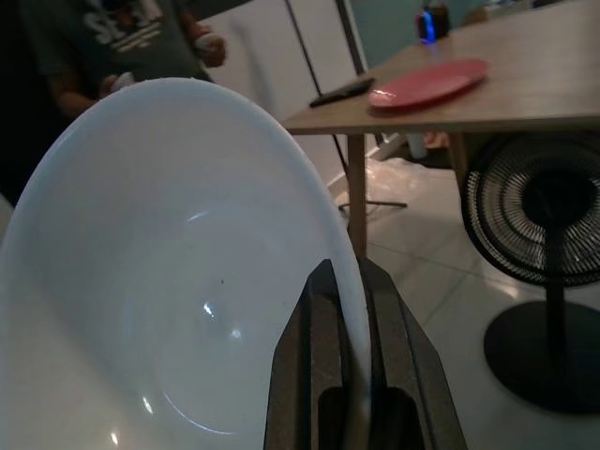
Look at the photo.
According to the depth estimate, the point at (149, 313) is 140 millimetres from the camera.
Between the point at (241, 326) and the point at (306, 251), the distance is 38 millimetres.
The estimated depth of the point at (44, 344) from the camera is 132 millimetres.
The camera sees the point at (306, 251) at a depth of 109 millimetres.
